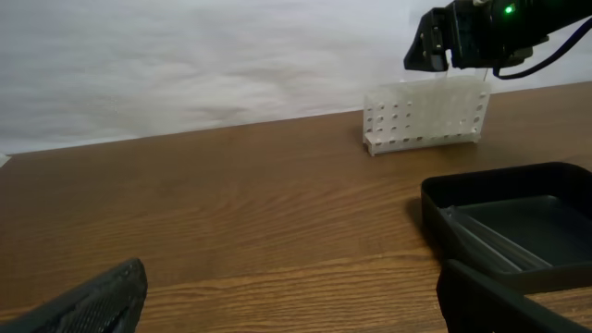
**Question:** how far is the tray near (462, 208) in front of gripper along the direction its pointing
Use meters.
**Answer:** Looks like 0.224 m.

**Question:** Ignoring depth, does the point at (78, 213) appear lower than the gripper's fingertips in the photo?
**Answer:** No.

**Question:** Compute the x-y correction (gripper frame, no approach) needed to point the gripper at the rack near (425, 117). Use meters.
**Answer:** To line the gripper up with the rack near (425, 117) in its own frame, it should move 0.196 m to the right and 0.058 m down.

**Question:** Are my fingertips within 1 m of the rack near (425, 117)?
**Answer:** yes

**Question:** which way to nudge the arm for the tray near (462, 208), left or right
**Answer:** Right, no doubt.

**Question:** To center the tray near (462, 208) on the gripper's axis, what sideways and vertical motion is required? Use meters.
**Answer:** The gripper should go 0.195 m to the right and 0.122 m down.

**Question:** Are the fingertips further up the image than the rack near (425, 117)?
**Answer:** No.

